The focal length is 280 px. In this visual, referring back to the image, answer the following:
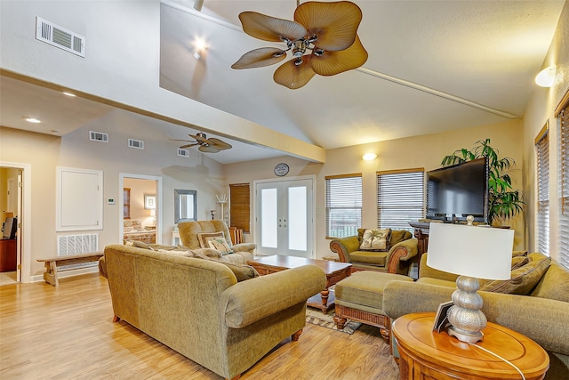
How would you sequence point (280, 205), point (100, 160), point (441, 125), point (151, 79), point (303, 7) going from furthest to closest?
point (280, 205) → point (100, 160) → point (441, 125) → point (151, 79) → point (303, 7)

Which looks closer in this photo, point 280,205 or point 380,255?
point 380,255

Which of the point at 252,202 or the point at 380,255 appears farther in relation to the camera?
the point at 252,202

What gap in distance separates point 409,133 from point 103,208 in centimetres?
603

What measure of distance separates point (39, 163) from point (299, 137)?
4667mm

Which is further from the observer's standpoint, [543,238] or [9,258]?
[9,258]

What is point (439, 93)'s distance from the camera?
12.6ft

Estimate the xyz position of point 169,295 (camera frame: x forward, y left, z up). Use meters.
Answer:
(2.29, 0.93, -0.86)

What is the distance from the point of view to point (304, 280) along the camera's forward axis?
7.66 feet

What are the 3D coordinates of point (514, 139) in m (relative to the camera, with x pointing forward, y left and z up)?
(4.22, -3.43, 0.76)

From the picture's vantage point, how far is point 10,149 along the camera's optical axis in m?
4.59

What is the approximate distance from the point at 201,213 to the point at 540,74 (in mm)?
6998

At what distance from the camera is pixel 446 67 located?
3213 millimetres

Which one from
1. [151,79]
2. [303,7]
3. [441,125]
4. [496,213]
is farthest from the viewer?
[441,125]

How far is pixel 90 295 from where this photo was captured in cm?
407

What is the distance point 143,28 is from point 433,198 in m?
4.33

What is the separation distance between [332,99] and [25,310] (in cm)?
499

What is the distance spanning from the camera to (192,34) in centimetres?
375

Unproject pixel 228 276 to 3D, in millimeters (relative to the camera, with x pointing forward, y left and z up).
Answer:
(1932, 379, -589)

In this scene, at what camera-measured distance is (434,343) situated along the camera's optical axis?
137 cm

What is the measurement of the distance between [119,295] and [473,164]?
4.25 m

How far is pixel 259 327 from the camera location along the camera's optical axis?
7.13 feet

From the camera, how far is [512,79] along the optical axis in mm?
3186
